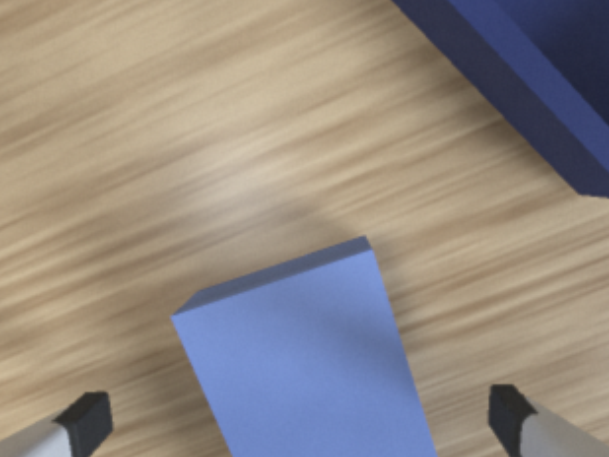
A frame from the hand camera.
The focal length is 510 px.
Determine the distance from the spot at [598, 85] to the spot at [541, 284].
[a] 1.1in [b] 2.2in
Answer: b
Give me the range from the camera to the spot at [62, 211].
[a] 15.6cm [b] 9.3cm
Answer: a
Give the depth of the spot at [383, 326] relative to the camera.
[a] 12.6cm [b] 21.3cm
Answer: a
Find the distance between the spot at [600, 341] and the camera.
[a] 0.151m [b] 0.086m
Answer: a
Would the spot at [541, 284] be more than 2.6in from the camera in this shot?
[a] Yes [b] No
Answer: a
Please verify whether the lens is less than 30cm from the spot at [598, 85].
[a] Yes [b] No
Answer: a
